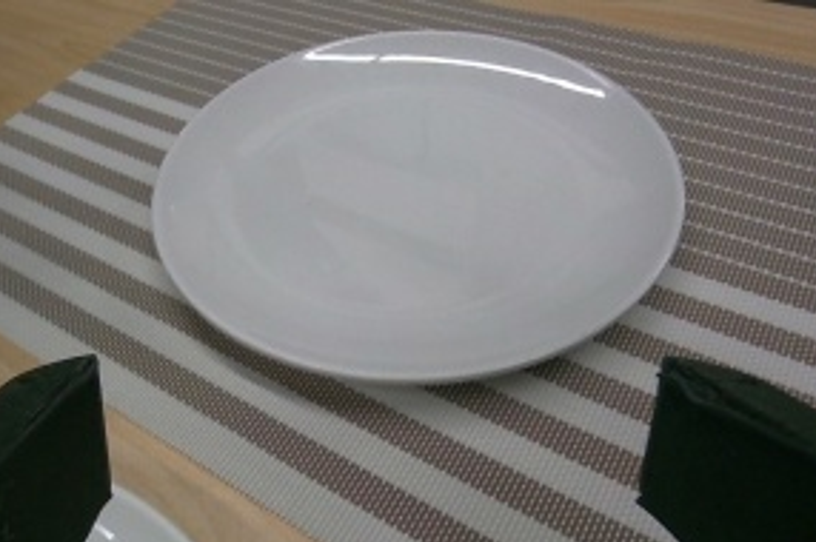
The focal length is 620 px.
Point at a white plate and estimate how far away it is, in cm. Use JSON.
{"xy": [417, 195], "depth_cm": 25.5}
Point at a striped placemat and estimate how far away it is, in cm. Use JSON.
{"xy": [803, 172], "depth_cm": 24.4}
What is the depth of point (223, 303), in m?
0.215
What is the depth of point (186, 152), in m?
0.267
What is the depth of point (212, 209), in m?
0.256
